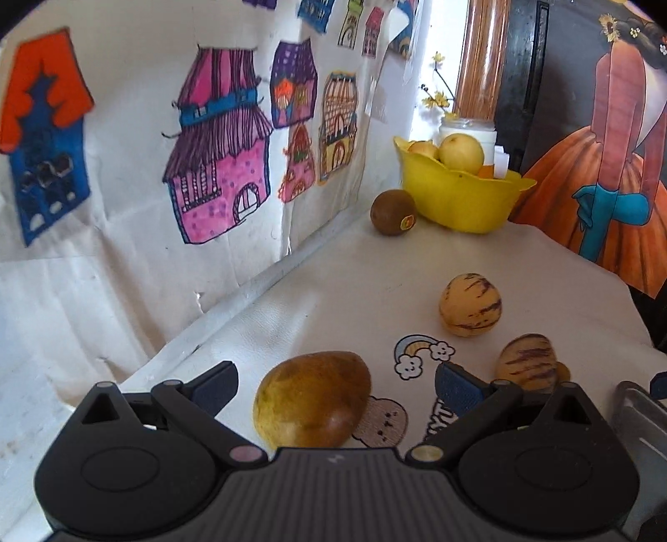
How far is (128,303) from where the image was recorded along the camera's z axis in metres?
0.122

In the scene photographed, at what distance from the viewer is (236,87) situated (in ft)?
0.455

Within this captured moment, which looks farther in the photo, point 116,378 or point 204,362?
point 204,362

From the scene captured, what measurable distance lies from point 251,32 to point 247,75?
0.028 metres

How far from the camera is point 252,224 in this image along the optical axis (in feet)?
0.652

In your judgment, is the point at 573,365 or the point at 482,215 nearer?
the point at 573,365

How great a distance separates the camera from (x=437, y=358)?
224 millimetres

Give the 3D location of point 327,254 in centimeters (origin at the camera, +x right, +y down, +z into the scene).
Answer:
(-0.9, -3.6, 31.5)

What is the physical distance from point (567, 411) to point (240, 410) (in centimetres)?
16.4

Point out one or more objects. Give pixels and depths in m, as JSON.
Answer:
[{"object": "yellow-brown mango", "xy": [311, 399], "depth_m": 0.130}, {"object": "bench", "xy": [333, 284], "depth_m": 0.280}]

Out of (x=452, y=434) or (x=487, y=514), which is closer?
(x=487, y=514)

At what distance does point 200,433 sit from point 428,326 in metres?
0.216

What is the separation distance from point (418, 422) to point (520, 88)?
2.487 ft

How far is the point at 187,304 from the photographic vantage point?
16.0cm

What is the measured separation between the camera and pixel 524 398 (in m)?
0.086

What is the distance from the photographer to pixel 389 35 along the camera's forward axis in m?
0.260

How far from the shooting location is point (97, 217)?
10.2cm

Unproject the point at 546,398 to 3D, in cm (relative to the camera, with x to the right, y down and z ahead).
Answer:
(7.0, 3.7, 8.1)
